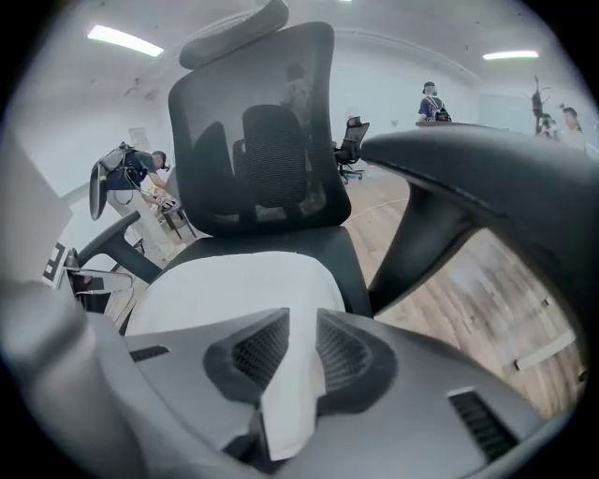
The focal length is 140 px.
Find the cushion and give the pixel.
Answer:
(233,284)

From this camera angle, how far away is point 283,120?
9.37 inches

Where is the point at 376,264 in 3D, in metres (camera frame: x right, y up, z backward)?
(0.431, -0.139, -0.768)

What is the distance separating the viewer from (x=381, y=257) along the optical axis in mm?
797

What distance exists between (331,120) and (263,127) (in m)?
2.899

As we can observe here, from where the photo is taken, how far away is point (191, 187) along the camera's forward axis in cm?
32.3

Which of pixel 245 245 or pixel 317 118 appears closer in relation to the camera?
pixel 317 118

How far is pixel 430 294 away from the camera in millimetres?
555

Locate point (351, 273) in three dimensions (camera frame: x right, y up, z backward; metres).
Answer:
(0.078, -0.054, -0.219)

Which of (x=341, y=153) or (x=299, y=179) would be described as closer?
(x=299, y=179)

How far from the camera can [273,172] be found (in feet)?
0.943

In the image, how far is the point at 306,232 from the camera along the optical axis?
0.337 m

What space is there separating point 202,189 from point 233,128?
0.578 feet

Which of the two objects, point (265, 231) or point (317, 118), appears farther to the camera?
point (265, 231)

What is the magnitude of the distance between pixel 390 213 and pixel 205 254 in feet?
4.481

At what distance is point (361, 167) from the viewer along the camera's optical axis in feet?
8.373

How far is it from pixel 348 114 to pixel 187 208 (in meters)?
3.117

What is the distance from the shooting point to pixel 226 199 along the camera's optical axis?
33.1cm
